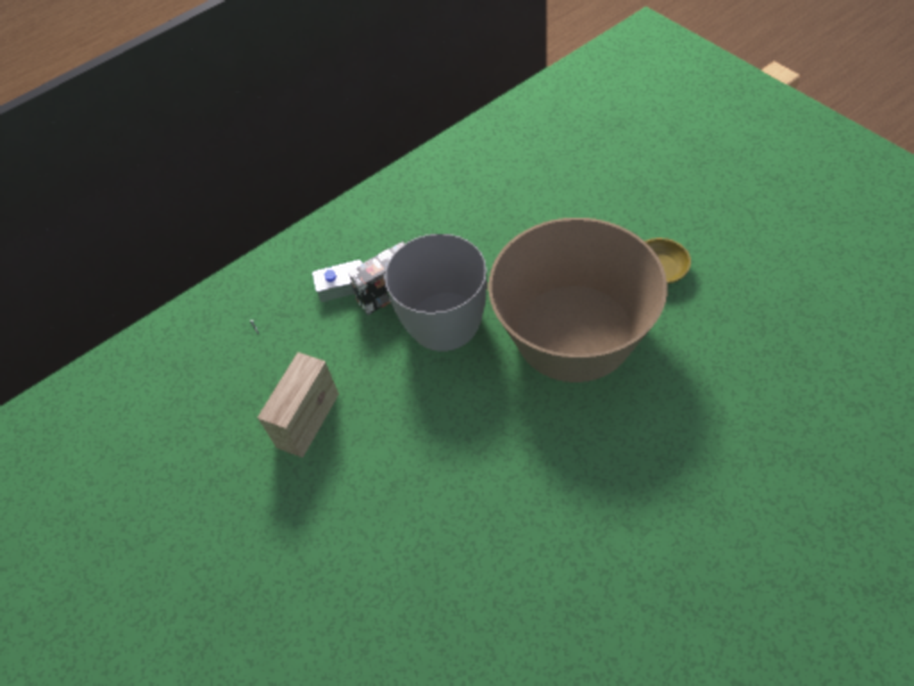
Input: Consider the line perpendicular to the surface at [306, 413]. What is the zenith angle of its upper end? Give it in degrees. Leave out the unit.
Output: 89
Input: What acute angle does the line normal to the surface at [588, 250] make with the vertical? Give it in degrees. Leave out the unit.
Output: 74
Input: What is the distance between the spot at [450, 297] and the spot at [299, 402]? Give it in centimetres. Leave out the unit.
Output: 29
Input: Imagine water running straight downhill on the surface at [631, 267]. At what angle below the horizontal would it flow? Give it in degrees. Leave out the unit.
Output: 74
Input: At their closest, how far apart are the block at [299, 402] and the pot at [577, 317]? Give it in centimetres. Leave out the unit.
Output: 23
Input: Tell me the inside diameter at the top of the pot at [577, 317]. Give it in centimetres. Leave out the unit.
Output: 22
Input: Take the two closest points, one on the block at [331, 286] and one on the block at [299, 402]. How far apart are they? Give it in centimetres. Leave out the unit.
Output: 14
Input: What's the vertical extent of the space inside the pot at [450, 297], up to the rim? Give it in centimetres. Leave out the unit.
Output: 11
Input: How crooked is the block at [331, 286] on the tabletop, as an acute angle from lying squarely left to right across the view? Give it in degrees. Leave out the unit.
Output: 14
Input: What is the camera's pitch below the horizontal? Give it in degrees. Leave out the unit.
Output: 56
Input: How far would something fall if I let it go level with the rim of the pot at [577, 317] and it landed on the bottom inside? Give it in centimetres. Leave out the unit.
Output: 11
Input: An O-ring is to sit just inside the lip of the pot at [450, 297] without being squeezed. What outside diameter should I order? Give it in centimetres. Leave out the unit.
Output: 13
